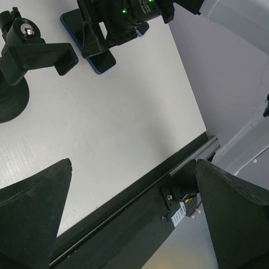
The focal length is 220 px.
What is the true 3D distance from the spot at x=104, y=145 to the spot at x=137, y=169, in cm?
10.6 cm
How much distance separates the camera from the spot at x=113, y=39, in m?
0.427 m
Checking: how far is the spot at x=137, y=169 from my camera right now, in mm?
533 mm
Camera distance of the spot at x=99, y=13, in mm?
408 mm
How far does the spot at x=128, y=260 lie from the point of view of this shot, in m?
0.454 m
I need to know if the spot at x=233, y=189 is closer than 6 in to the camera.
yes
